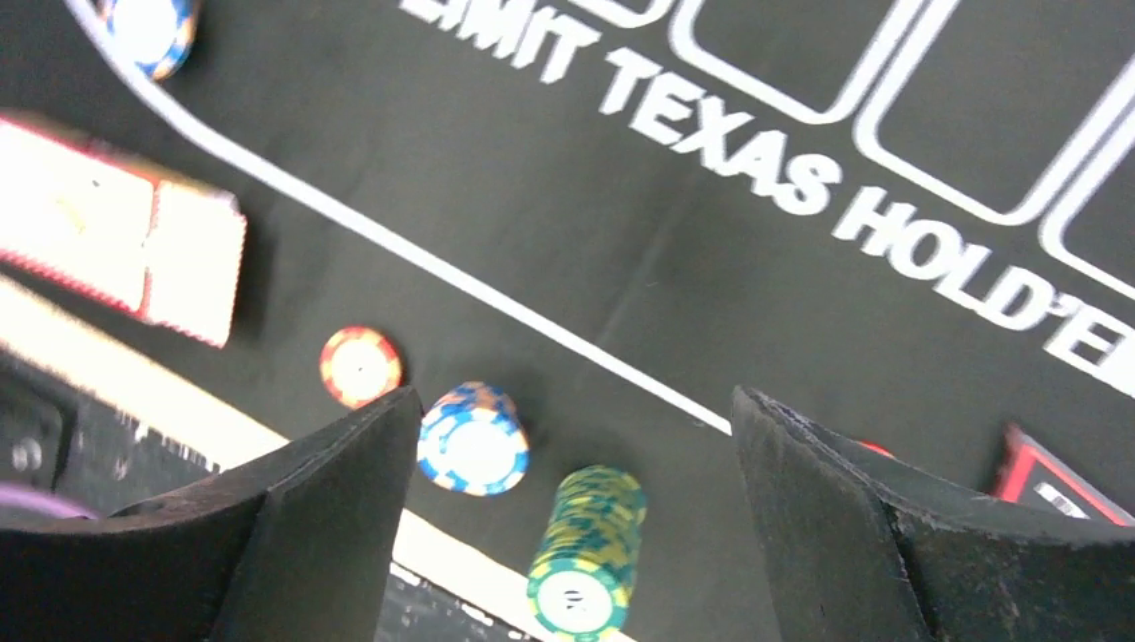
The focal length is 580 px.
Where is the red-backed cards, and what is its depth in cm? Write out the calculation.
Pixel: (127, 228)
Edges: (87, 295), (139, 159)
Span in the image = √((139 − 87)² + (295 − 159)²) = 146 px
True span ≈ 7.1 cm
Distance from the camera = focal length × true span ÷ span in the image = 580 × 7.1 ÷ 146 = 28.2 cm
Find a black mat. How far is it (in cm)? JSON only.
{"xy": [536, 201], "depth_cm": 24.7}
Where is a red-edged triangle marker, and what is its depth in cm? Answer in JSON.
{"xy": [1058, 482], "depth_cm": 23.3}
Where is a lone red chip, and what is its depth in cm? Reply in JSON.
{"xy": [359, 365], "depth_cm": 27.5}
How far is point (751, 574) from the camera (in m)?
0.279
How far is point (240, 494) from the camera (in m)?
0.079
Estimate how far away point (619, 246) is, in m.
0.246
